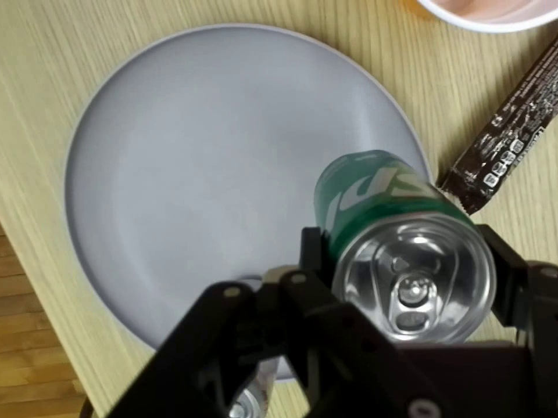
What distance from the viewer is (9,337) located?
1.324 meters

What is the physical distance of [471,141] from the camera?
0.279 metres

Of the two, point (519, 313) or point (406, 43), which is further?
point (406, 43)

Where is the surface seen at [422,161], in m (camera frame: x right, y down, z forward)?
(0.096, -0.032, 0.275)

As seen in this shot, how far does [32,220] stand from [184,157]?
13.6cm

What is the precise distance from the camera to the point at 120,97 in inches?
11.71

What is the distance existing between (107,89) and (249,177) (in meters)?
0.109

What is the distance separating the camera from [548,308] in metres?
0.091

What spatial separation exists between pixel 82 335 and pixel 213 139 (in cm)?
20.8

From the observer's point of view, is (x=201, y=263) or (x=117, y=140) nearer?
(x=117, y=140)

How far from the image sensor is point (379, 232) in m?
0.135

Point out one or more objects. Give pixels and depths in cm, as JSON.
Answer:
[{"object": "round gray plate", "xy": [221, 146], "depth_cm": 30.3}, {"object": "green Sprite can", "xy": [404, 249], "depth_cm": 13.6}, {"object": "dark-wrapped bar", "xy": [530, 110], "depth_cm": 24.1}]

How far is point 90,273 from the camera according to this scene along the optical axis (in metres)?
0.337

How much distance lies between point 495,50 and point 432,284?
0.646 ft

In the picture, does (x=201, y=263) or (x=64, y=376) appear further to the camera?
(x=64, y=376)

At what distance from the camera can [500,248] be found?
13.9 cm

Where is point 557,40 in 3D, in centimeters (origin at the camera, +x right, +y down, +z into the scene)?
(16.2, -9.8, 23.2)

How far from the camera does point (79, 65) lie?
30.5 cm
